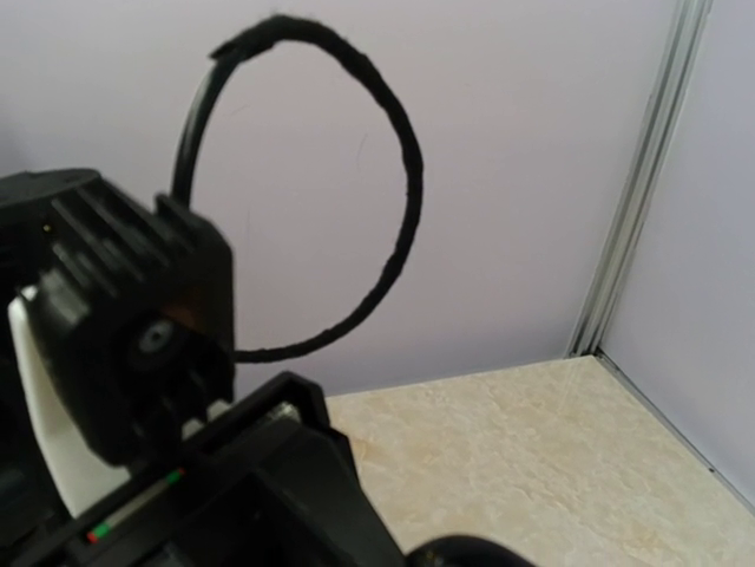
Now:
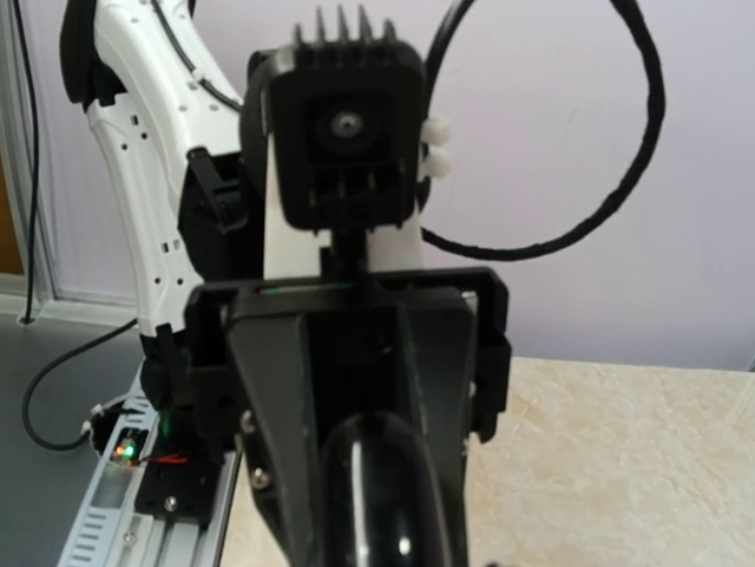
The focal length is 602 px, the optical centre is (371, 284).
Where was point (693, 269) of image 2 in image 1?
[500, 273]
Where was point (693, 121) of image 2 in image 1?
[483, 131]
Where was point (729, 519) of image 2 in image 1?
[586, 512]
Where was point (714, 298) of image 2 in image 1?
[524, 295]
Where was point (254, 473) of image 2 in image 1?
out of view
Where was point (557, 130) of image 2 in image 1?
[349, 160]
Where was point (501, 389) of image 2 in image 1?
moved
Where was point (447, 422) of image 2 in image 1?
moved
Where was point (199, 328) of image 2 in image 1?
moved
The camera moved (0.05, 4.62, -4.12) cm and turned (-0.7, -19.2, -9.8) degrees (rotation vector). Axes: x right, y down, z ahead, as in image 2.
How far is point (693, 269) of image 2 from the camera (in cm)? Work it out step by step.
In image 1: (500, 273)
Lens distortion: too large to triangulate
Estimated depth ≈ 73.2 cm
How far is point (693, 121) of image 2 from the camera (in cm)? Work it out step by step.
In image 1: (483, 131)
Lens distortion: too large to triangulate
Estimated depth ≈ 62.1 cm
